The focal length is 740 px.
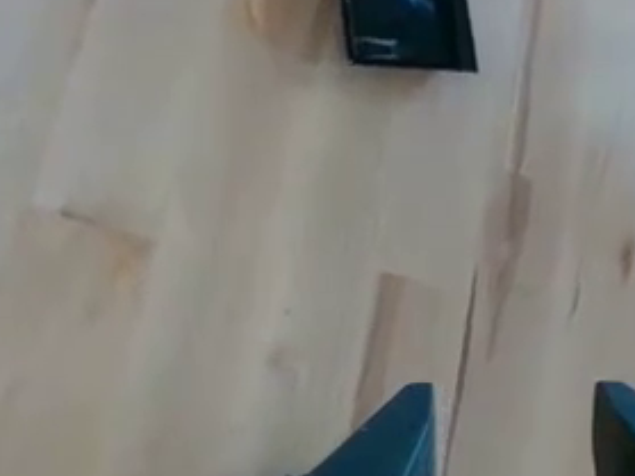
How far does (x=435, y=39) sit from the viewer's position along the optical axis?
0.335 meters

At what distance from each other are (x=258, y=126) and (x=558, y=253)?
15.0 cm

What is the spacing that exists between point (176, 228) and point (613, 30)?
253mm

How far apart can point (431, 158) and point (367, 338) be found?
0.087m

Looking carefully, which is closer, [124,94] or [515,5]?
[124,94]

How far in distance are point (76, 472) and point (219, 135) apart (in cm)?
13.4

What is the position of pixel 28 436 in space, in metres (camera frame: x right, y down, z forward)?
(-0.094, 0.066, 0.263)

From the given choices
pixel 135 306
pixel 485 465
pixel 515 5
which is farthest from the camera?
pixel 515 5

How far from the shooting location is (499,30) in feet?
1.184

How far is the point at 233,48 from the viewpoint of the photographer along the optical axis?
0.317 meters

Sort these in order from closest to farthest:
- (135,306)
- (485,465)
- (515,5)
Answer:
1. (135,306)
2. (485,465)
3. (515,5)

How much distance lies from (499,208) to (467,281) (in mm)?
40

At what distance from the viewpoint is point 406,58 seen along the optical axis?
0.328 m

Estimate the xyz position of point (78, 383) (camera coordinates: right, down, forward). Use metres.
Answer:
(-0.080, 0.051, 0.271)

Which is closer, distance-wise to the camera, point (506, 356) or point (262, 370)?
point (262, 370)

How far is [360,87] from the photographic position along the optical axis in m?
0.331

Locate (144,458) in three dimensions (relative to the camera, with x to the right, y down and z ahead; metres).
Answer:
(-0.060, 0.078, 0.271)

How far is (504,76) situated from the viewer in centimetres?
35.6

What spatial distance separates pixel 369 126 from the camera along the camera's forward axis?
328mm

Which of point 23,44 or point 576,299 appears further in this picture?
point 576,299

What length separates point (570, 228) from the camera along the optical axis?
0.348 metres

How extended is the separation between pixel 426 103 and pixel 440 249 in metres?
0.068

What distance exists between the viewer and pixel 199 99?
30.8cm
